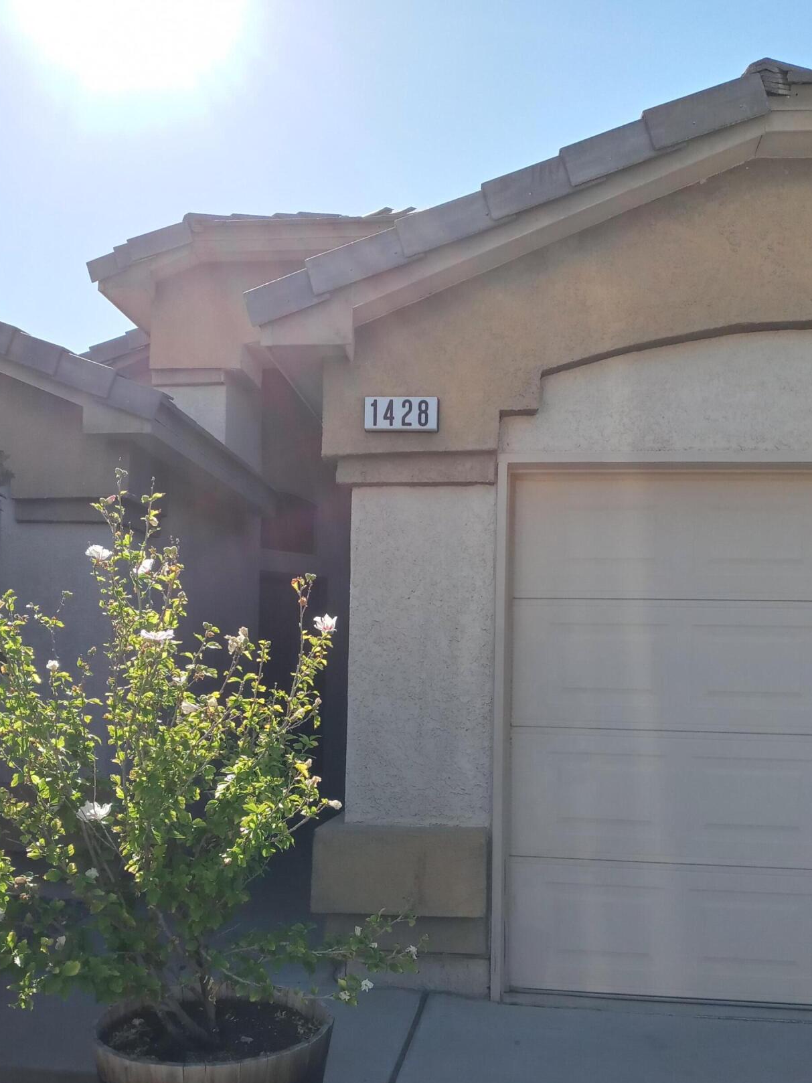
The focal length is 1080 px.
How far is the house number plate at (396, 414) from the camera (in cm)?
424.6
